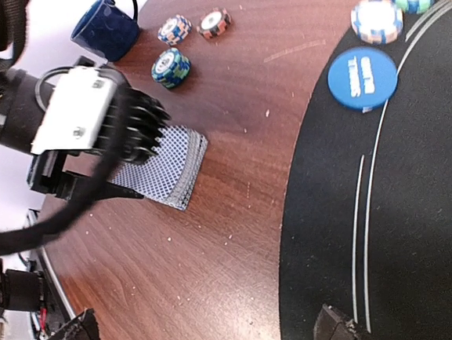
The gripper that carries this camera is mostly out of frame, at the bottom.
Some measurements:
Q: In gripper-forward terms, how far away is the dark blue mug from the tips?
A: 34.0 cm.
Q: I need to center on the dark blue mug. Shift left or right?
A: Left.
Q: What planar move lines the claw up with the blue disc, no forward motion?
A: Right 10.2 cm, up 9.7 cm.
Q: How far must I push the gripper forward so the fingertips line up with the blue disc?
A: 9.9 cm.
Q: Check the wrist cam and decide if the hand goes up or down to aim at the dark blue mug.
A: Up.
